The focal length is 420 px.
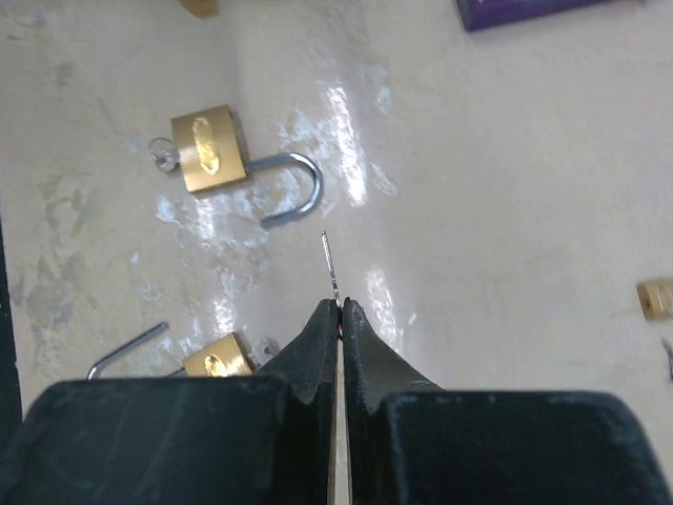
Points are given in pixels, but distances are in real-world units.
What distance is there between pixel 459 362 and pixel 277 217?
0.189 metres

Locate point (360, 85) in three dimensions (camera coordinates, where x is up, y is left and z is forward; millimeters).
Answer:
(152, -13, 363)

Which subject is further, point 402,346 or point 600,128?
point 600,128

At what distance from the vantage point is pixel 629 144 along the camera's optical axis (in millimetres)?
354

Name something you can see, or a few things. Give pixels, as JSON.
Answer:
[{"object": "key", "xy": [330, 268]}]

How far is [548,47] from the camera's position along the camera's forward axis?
14.43 inches

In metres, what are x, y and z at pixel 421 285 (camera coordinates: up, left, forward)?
(-0.022, -0.062, 0.340)

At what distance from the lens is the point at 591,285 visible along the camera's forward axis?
1.110 feet

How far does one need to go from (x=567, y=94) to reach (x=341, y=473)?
38.1cm

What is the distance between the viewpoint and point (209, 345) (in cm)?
32.1

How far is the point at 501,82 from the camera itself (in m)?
0.362

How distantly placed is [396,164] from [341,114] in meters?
0.066

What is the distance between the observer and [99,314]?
0.339 metres

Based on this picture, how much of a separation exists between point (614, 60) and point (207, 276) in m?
0.403

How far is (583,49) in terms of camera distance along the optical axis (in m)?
0.366

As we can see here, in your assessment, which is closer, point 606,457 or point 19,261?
point 606,457

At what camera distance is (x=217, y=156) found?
1.112 ft

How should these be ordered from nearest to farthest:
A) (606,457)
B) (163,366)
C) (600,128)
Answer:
(606,457)
(163,366)
(600,128)
